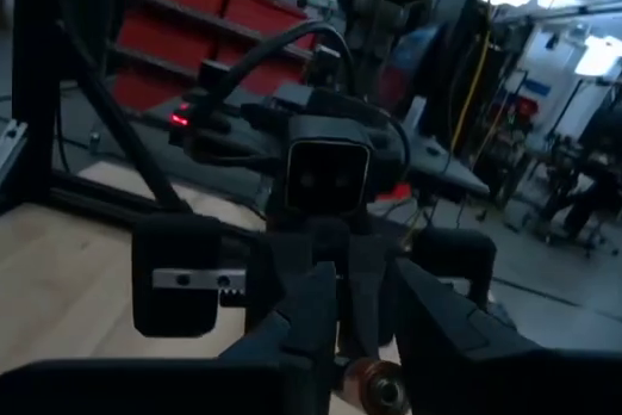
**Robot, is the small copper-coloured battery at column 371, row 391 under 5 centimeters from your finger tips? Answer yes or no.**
Yes

